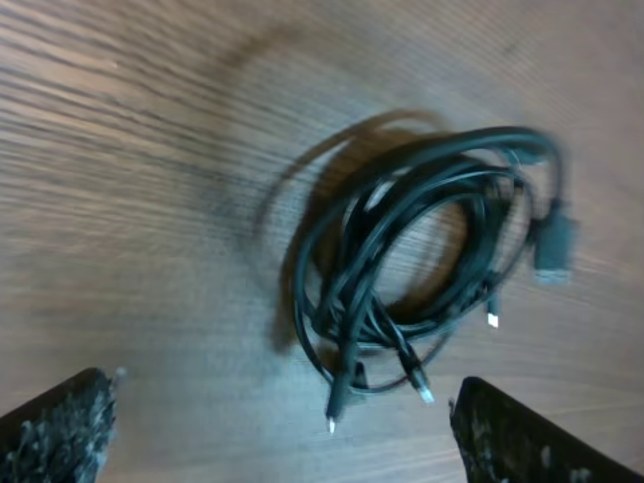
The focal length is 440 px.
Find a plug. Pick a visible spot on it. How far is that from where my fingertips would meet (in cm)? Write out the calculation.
Where the fingertips would meet: pixel (284, 396), depth: about 9.5 cm
Plug: pixel (558, 227), depth: about 16.2 cm
Forward = object depth - fingertip depth = 16.2 - 9.5 = 6.7 cm
Right of the fingertips: about 10.2 cm
Down from the fingertips: about -3.9 cm
Distance = sqrt(forward^2 + right^2 + down^2) = sqrt(6.7^2 + 10.2^2 + (-3.9)^2) = 12.8 cm
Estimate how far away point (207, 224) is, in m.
0.137
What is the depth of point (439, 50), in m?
0.151
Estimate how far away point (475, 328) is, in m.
0.240
